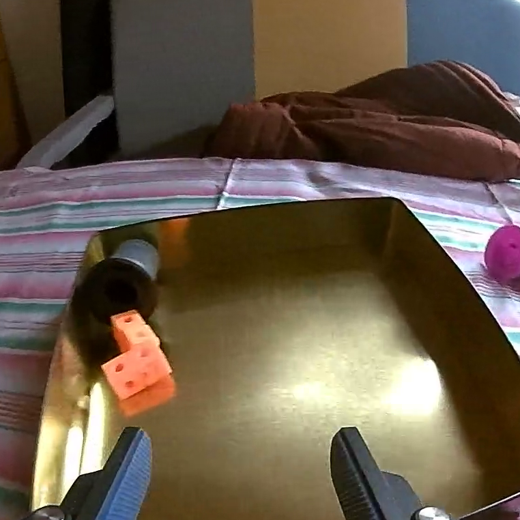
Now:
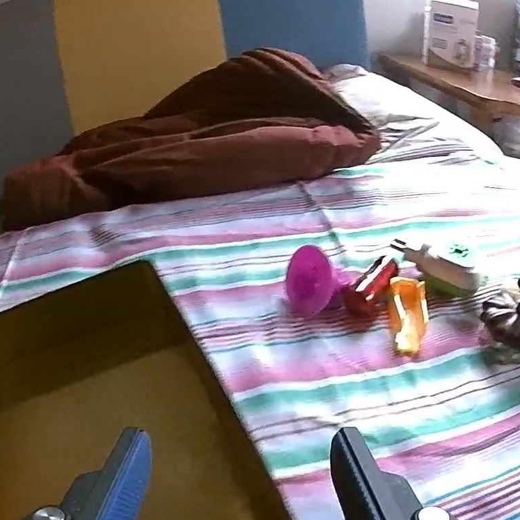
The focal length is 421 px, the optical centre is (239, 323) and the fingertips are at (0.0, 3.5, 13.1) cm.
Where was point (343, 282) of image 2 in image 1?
out of view
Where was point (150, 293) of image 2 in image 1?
[389, 225]
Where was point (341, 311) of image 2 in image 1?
out of view
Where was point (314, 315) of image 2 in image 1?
[505, 281]
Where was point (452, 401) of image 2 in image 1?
out of view
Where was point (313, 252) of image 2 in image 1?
[516, 231]
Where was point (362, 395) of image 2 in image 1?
out of view
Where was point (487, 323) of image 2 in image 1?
out of view
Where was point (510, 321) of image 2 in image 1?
out of view
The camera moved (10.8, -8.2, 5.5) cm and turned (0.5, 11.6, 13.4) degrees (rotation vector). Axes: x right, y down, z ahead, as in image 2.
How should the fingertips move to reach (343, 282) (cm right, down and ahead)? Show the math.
Match in image 1: out of view, so can't triangulate
Depth by eye ≈ 34.1 cm
Right of the camera ≈ 8.6 cm
Down from the camera ≈ -3.5 cm
Offset = (right, down, depth) − fingertips = (8.6, -3.5, 34.1) − (0.0, 3.5, 13.1) = (8.6, -7.0, 21.0) cm
Between the fingers? no
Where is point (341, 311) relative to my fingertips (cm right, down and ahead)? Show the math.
Match in image 1: out of view, so can't triangulate
Depth by eye ≈ 34.6 cm
Right of the camera = (x − centre x) × depth / focal length = (341 − 239) × 34.6 / 421 = 8.4 cm
Down from the camera = (y − centre y) × depth / focal length = (311 − 323) × 34.6 / 421 = -1.0 cm
Offset = (right, down, depth) − fingertips = (8.4, -1.0, 34.6) − (0.0, 3.5, 13.1) = (8.4, -4.5, 21.5) cm
Between the fingers? no
